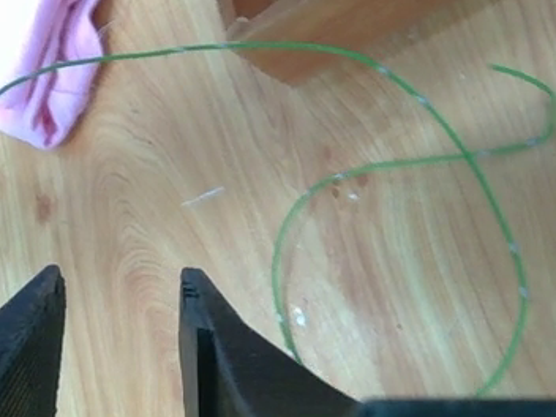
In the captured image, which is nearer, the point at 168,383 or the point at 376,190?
the point at 376,190

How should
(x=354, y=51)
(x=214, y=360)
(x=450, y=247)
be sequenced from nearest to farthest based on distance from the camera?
(x=214, y=360)
(x=450, y=247)
(x=354, y=51)

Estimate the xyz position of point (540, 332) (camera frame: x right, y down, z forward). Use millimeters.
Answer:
(79, 38, 229)

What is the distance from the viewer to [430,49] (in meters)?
0.261

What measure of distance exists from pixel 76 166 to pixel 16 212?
2.00 inches

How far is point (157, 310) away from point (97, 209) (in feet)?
0.212

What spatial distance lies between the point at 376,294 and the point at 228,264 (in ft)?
0.213

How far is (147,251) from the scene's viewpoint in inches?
12.21

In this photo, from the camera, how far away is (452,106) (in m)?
0.253

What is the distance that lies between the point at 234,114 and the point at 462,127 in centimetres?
9.6

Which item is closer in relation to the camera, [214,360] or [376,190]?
[214,360]

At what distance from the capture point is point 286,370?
91mm

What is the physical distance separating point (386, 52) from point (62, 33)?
0.580 feet

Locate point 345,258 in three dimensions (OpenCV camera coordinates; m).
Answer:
(0.024, 0.018, 0.264)

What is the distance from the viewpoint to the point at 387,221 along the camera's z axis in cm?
25.8

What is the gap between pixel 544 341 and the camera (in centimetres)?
22.8

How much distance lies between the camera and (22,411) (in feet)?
0.296

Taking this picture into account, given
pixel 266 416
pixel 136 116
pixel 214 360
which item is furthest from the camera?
pixel 136 116

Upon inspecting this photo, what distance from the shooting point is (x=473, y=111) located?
0.250m

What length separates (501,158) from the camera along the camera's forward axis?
0.243 meters

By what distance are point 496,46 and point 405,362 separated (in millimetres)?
113

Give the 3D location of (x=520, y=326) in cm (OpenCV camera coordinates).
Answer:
(7.4, 3.7, 23.2)

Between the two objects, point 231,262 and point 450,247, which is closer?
point 450,247
